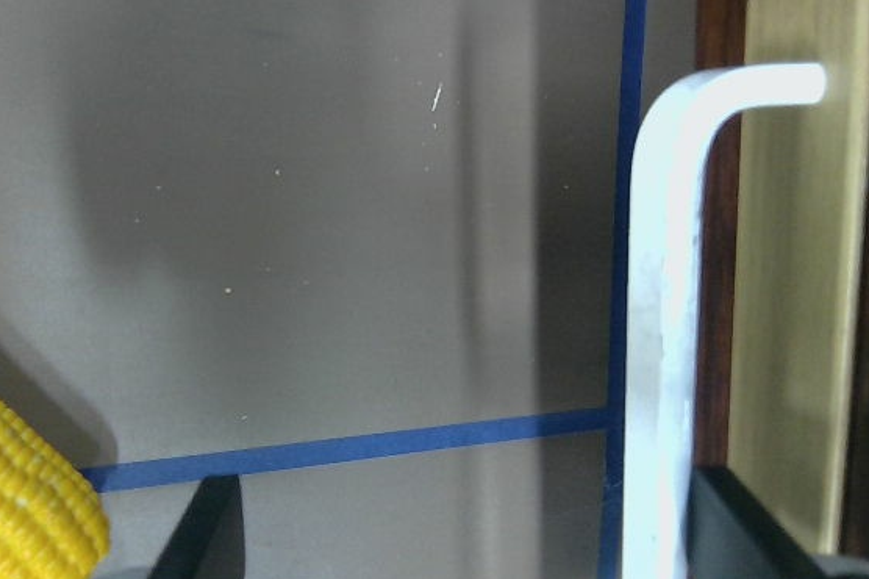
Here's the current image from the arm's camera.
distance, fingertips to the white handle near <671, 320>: 2.4 in.
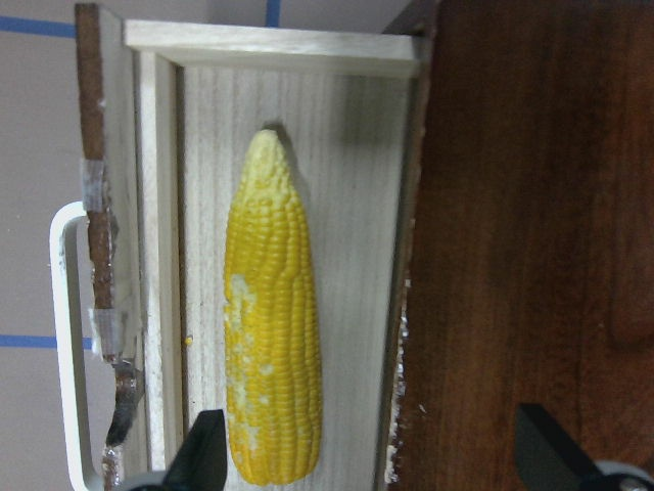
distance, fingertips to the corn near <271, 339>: 3.3 in.
